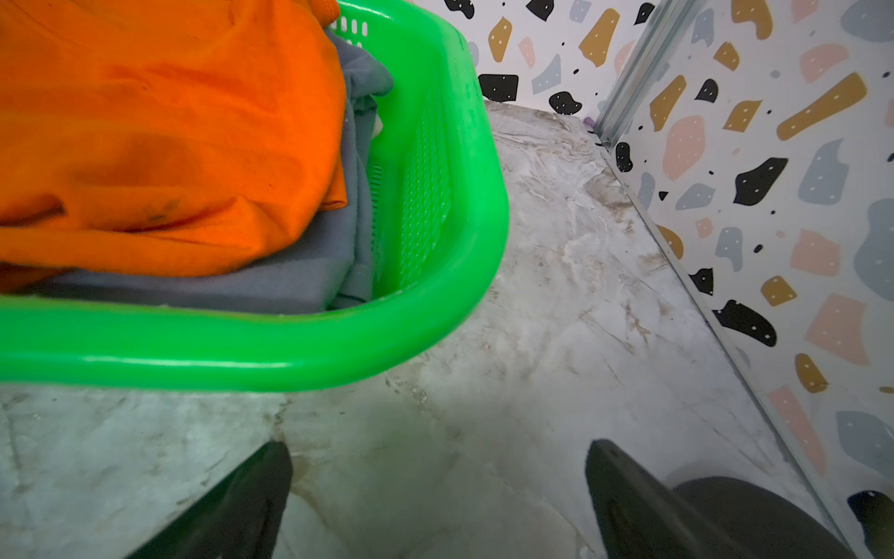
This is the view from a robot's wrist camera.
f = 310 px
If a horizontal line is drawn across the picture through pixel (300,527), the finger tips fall above it.
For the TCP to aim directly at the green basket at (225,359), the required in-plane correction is 0.043 metres left and 0.046 metres up.
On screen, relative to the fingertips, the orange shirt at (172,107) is higher.
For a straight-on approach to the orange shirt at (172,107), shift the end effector 0.131 metres left and 0.089 metres up.
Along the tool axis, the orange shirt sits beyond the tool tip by 0.106 metres.
